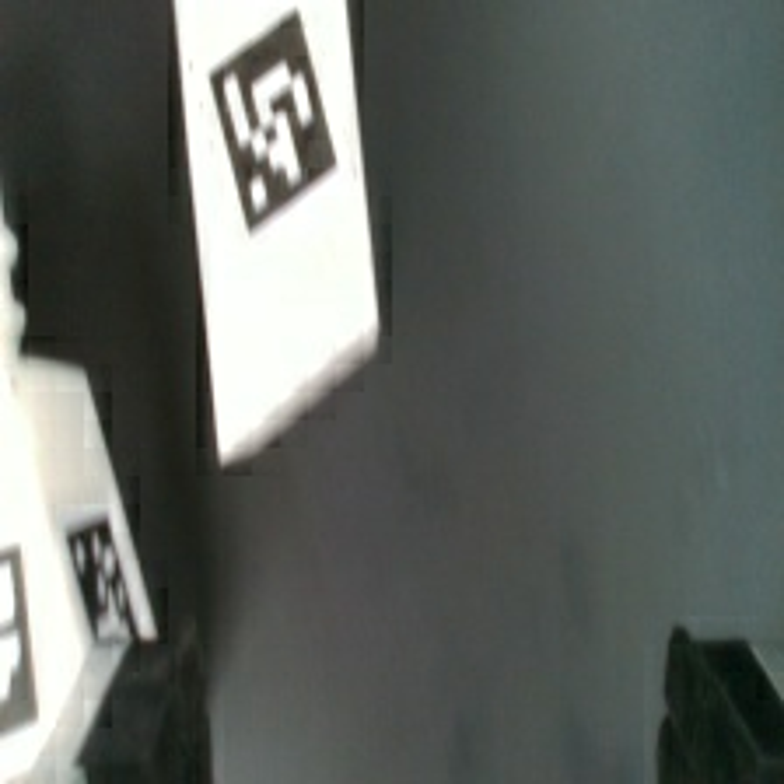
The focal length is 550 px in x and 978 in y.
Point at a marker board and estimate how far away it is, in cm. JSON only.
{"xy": [288, 246], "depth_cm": 11.3}
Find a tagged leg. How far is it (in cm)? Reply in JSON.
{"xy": [54, 544], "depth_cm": 11.3}
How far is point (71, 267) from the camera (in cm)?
14.4
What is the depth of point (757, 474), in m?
0.155
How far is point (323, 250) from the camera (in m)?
0.114
